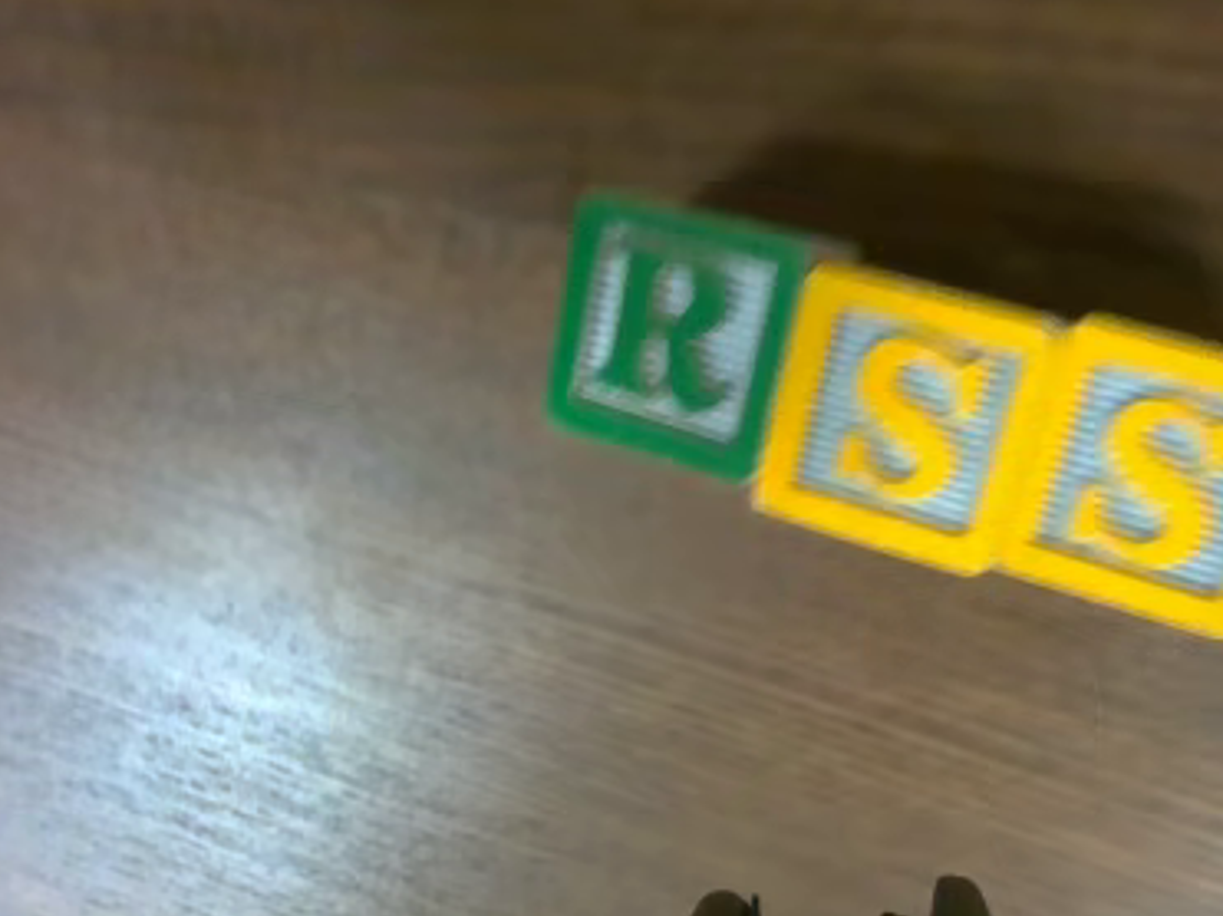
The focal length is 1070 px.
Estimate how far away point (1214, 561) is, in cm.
12.2
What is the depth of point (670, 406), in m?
0.14
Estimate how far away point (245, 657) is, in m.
0.21
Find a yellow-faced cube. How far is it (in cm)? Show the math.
Location: (914, 360)
Edges: (868, 545), (936, 290)
Span in the image = √((936 − 868)² + (545 − 290)²) = 264 px
Physical span ≈ 3.1 cm
Depth = focal length × physical span ÷ span in the image = 1070 × 3.1 ÷ 264 = 12.6 cm
